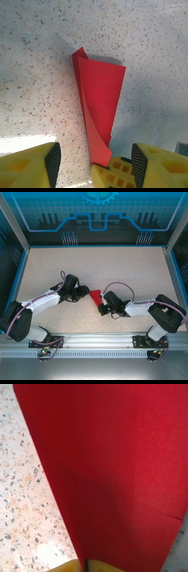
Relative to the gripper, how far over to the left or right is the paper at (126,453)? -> 18 mm to the right
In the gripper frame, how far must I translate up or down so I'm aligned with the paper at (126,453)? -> 46 mm up
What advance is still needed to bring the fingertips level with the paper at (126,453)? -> 26 mm
